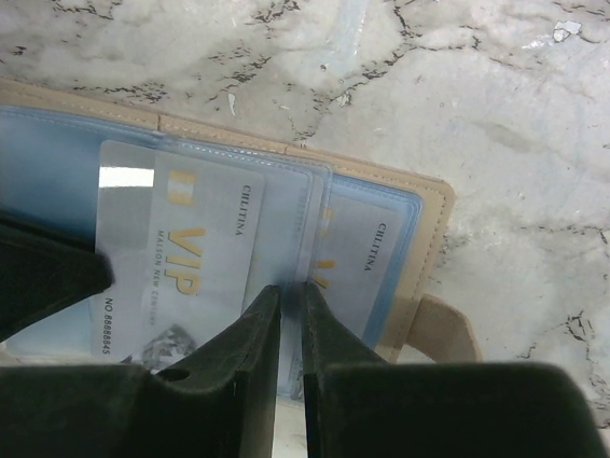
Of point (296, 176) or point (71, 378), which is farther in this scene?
point (296, 176)

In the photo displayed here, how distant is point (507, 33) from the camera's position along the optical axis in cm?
12.5

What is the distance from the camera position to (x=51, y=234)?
0.14 metres

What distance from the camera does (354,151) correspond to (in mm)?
140

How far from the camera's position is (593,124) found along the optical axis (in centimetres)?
13.1

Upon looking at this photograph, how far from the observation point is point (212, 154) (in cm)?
13.8

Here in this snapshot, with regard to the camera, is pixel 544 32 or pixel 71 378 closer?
pixel 71 378

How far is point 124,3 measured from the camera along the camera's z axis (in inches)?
5.16

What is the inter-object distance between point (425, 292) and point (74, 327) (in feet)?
0.43

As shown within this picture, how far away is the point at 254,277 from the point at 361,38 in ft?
0.28

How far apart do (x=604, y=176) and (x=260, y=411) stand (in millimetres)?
130

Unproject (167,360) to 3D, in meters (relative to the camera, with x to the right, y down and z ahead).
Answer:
(-0.054, 0.051, 0.163)

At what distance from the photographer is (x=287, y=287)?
0.15 m

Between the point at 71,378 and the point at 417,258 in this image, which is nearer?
the point at 71,378

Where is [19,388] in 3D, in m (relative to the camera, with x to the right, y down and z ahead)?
(-0.023, 0.013, 0.033)

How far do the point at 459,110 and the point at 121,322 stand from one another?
0.14 metres

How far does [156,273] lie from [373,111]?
0.306 ft

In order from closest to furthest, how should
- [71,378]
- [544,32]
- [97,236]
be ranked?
[71,378] < [544,32] < [97,236]

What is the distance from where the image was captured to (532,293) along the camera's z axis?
15.2 centimetres

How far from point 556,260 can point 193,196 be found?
0.13 metres

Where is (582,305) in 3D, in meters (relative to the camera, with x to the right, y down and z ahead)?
(0.101, 0.028, 0.152)

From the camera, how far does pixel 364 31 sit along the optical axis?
128 millimetres

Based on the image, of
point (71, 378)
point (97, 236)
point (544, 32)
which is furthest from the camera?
point (97, 236)
